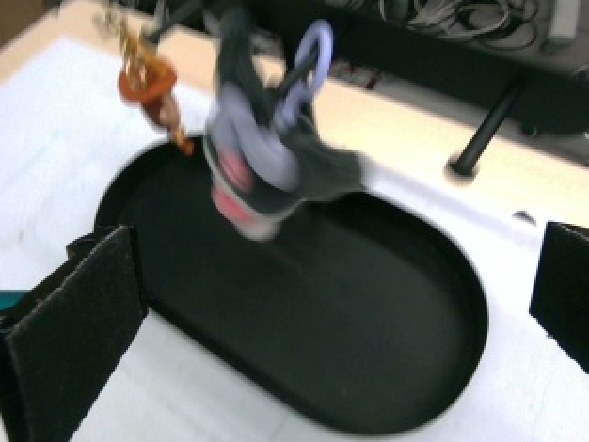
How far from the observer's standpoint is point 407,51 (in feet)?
0.489

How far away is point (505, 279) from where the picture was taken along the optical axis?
288 mm

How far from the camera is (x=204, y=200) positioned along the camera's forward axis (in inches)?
13.66

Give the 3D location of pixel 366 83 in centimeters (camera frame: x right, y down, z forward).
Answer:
(22.6, -43.5, 129.3)

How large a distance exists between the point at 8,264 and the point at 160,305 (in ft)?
0.490

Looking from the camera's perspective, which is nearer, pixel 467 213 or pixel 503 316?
pixel 503 316

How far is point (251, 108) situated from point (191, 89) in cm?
26.5

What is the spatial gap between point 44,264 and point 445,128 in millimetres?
373

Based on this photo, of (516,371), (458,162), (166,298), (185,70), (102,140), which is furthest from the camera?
(185,70)

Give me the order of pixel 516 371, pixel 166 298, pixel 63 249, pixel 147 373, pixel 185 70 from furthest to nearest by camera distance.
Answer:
pixel 185 70 → pixel 63 249 → pixel 166 298 → pixel 147 373 → pixel 516 371

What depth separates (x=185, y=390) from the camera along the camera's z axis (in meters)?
0.274

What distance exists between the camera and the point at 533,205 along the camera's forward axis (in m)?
0.335

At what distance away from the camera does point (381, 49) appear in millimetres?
155

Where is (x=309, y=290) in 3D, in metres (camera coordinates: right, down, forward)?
(0.011, 0.051, 0.298)

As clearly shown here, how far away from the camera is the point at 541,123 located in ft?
0.453

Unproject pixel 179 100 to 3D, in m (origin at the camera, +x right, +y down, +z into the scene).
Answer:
(-0.116, -0.122, 0.413)

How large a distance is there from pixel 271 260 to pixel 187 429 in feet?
0.418

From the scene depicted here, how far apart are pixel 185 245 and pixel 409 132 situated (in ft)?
0.751

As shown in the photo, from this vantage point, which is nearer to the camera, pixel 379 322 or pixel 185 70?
pixel 379 322

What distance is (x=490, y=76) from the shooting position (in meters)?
0.137

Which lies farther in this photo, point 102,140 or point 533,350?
point 102,140

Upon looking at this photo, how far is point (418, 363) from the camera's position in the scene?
26.5 cm

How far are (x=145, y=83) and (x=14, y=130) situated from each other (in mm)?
270
